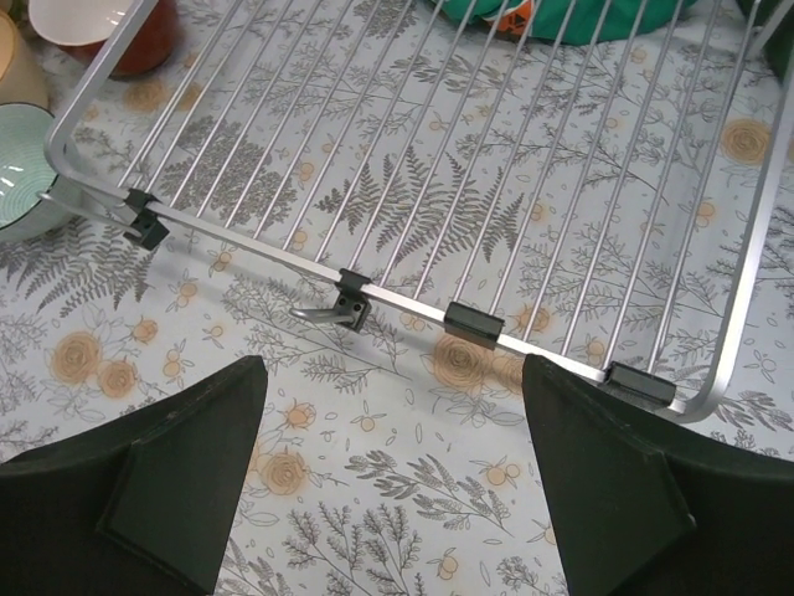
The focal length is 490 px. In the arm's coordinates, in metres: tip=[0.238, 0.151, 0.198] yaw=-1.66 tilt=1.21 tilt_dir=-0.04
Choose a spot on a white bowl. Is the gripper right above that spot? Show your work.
White bowl: pixel (29, 216)
Where the gripper would land: (431, 423)
Gap right in the picture ≈ -0.276 m
Gap up in the picture ≈ 0.138 m
Picture right, in the arm's axes = (cos(yaw), sin(yaw)) = (cos(-1.66), sin(-1.66)) = (-0.089, -0.996)
Picture up, in the arm's axes = (-sin(yaw), cos(yaw)) = (0.996, -0.089)
Move = gap right * picture right + gap up * picture up = -0.276 * (-0.089, -0.996) + 0.138 * (0.996, -0.089) = (0.162, 0.263) m
New position = tip + move = (0.238, 0.151) + (0.162, 0.263) = (0.400, 0.414) m
Distance to move = sqrt(0.162^2 + 0.263^2) = 0.309 m
Lined up (within 0.02 m)? 0.309 >= 0.02, so no
